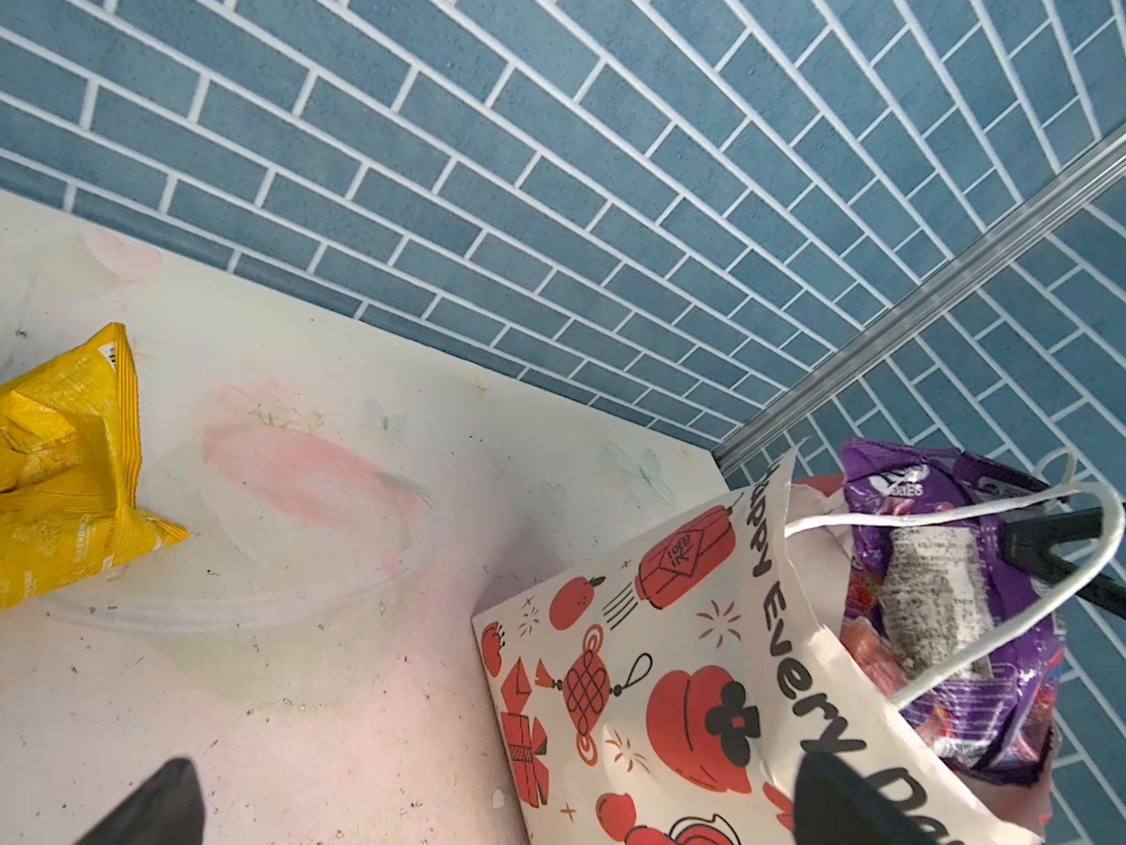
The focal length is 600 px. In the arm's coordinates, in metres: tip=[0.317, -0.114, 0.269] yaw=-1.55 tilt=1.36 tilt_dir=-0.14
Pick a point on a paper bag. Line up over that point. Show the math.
Paper bag: pixel (670, 668)
Going straight down, the gripper lands: below the image
Error right in the image ≈ 0.165 m
Error up in the image ≈ 0.106 m
Image right, in the arm's axes = (cos(yaw), sin(yaw)) = (cos(-1.55), sin(-1.55)) = (0.021, -1.000)
Image up, in the arm's axes = (-sin(yaw), cos(yaw)) = (1.000, 0.021)
Move = error right * image right + error up * image up = 0.165 * (0.021, -1.000) + 0.106 * (1.000, 0.021) = (0.109, -0.163) m
Goal = tip + move = (0.317, -0.114) + (0.109, -0.163) = (0.426, -0.277) m
Length of the move = sqrt(0.109^2 + (-0.163)^2) = 0.196 m
Lined up before the move (within 0.02 m)? 0.196 >= 0.02, so no
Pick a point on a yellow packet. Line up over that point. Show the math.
Yellow packet: pixel (20, 519)
Going straight down, the gripper lands: below the image
Error right in the image ≈ -0.107 m
Error up in the image ≈ 0.147 m
Image right, in the arm's axes = (cos(yaw), sin(yaw)) = (cos(-1.55), sin(-1.55)) = (0.021, -1.000)
Image up, in the arm's axes = (-sin(yaw), cos(yaw)) = (1.000, 0.021)
Move = error right * image right + error up * image up = -0.107 * (0.021, -1.000) + 0.147 * (1.000, 0.021) = (0.145, 0.110) m
Goal = tip + move = (0.317, -0.114) + (0.145, 0.110) = (0.462, -0.004) m
Length of the move = sqrt(0.145^2 + 0.110^2) = 0.182 m
Lined up before the move (within 0.02 m)? 0.182 >= 0.02, so no
